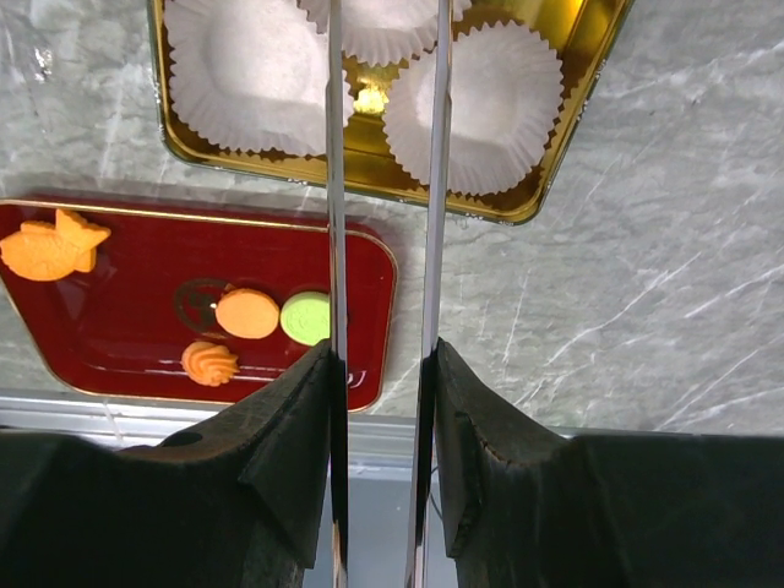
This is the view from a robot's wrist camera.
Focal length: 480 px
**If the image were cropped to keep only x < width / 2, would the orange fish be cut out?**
No

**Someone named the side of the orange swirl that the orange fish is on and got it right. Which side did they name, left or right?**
Left

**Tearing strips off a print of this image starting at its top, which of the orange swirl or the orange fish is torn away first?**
The orange fish

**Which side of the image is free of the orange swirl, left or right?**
Right

